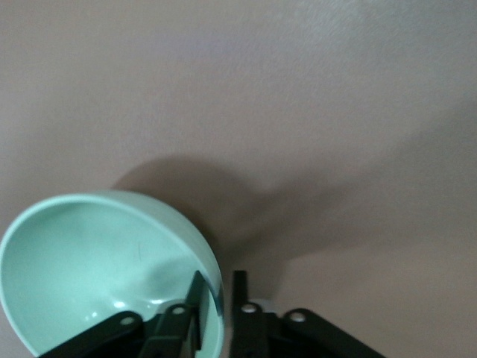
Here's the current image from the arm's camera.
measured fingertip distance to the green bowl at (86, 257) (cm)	8.6
